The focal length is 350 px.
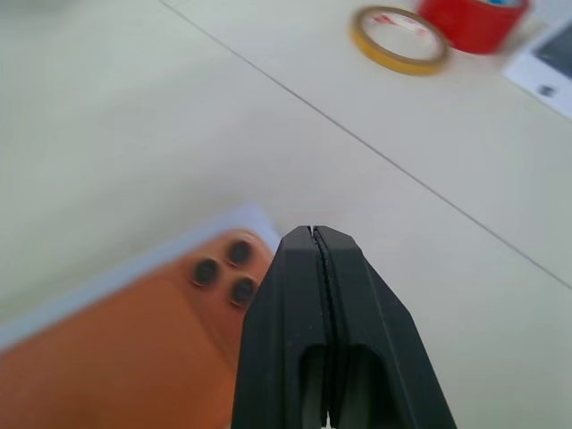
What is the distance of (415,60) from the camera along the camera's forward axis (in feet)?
1.04

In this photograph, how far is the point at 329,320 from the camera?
0.06 meters

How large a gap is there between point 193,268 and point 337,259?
0.313ft

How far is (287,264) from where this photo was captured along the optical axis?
73 millimetres

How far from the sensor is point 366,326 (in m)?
0.06

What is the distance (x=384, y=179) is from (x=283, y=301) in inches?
7.88

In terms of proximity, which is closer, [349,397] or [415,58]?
[349,397]

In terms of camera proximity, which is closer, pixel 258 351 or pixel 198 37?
pixel 258 351

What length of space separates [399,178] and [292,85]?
0.11 metres

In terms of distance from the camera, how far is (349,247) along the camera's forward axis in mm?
78

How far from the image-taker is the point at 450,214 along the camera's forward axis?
0.793 feet

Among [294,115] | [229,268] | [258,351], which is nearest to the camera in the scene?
[258,351]

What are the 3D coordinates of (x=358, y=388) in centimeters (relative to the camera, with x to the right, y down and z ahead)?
(1.3, 3.0, 6.0)

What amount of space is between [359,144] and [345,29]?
0.15 meters

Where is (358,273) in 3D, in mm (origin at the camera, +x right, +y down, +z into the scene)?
(15, 12, 70)

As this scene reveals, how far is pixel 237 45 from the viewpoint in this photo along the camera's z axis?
296 mm

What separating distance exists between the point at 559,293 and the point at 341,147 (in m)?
0.17

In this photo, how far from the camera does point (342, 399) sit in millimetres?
64

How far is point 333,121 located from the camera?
269mm

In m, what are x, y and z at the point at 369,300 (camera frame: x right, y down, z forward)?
(0.016, 0.016, 0.065)

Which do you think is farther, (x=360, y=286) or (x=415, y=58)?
(x=415, y=58)

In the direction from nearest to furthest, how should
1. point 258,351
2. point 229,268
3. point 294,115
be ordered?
1. point 258,351
2. point 229,268
3. point 294,115

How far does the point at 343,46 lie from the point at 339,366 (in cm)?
31.8
